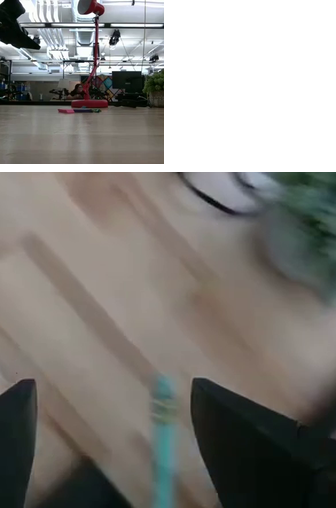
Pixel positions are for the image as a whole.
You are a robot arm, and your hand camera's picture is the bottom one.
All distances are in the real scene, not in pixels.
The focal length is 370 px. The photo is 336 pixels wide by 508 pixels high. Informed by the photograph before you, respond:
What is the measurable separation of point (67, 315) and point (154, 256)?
0.311ft

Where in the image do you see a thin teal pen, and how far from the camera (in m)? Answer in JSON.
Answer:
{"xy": [161, 436], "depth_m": 0.314}

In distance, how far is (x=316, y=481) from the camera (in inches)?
2.57

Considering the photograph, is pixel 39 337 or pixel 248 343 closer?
pixel 39 337

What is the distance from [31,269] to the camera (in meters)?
0.30

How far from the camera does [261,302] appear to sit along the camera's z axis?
36.2 cm

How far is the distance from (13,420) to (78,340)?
23.1cm

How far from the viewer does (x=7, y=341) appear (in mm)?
283

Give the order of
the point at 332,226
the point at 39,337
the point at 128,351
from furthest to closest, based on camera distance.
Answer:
the point at 128,351 > the point at 39,337 > the point at 332,226

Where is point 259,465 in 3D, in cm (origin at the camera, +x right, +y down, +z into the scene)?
(1.7, 2.5, 8.0)

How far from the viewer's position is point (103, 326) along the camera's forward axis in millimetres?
311

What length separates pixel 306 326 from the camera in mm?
373

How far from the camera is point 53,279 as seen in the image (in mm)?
302

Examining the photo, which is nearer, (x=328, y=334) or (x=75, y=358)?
(x=75, y=358)

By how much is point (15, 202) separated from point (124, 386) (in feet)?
0.60

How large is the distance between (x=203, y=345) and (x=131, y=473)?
12.3 cm

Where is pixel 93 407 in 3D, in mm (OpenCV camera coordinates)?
(-60, 55, 299)

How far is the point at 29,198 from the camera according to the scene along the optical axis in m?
0.30
